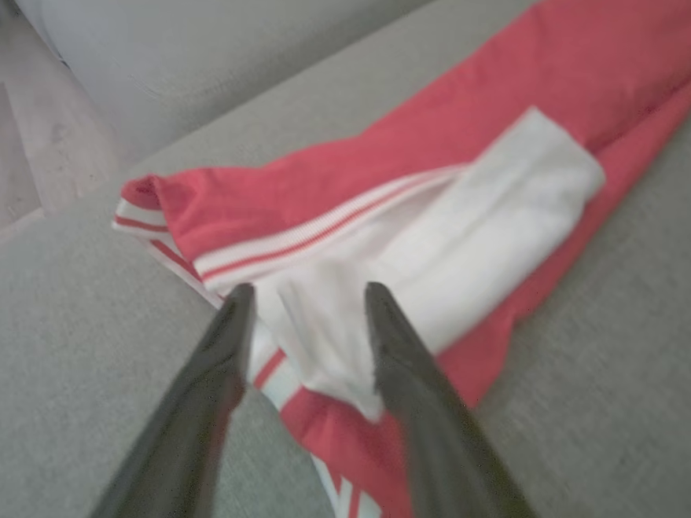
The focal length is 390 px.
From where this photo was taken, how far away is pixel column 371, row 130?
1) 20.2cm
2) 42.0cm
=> 1) 20.2cm
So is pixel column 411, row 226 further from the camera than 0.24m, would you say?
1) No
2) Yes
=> 1) No
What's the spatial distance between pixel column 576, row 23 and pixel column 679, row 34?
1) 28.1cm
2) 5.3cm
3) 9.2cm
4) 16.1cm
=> 2) 5.3cm
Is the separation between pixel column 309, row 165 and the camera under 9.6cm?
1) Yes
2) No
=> 2) No
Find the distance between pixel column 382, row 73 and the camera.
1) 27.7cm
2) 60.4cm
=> 1) 27.7cm
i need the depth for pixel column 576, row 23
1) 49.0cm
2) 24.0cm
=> 2) 24.0cm
